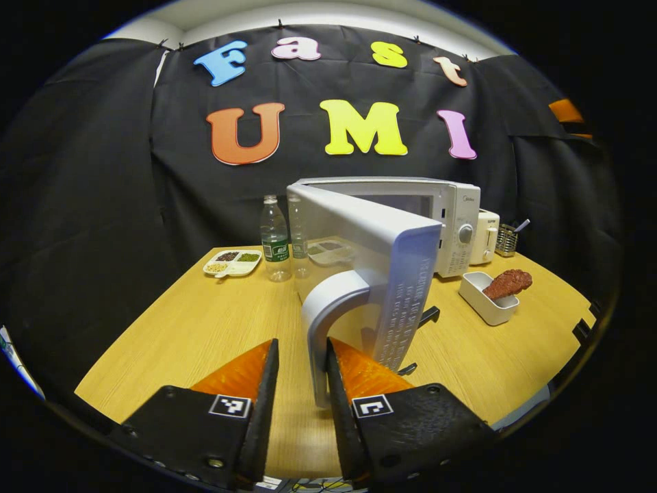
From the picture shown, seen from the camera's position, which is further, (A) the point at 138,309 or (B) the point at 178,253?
(B) the point at 178,253

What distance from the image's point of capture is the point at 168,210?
2.204ft

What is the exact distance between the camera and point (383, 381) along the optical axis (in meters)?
0.09

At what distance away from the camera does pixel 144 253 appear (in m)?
0.59

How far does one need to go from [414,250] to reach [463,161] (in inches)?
40.53

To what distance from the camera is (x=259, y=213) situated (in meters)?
0.77

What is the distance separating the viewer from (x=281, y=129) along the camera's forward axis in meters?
0.71

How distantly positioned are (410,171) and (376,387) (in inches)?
35.76

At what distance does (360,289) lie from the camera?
0.385 feet

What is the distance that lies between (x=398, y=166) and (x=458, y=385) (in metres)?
0.85

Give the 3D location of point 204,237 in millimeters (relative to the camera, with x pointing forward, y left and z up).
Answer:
(754, 478, 43)

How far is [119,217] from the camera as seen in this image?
476 mm

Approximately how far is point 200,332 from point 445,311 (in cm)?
44.9

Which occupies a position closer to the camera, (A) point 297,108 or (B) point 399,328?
(B) point 399,328

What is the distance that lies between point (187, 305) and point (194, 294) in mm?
51

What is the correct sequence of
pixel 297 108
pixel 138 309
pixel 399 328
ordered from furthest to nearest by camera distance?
1. pixel 297 108
2. pixel 138 309
3. pixel 399 328

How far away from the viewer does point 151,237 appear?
2.017 feet

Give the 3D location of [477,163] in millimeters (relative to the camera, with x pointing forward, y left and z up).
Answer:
(813, -737, 451)

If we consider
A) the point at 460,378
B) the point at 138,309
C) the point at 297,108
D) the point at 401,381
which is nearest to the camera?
the point at 401,381

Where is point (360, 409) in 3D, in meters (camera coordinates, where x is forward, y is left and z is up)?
(0.060, -0.014, -0.069)

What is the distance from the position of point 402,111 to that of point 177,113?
3.087 ft

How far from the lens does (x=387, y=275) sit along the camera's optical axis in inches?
4.01

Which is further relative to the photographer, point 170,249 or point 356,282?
point 170,249
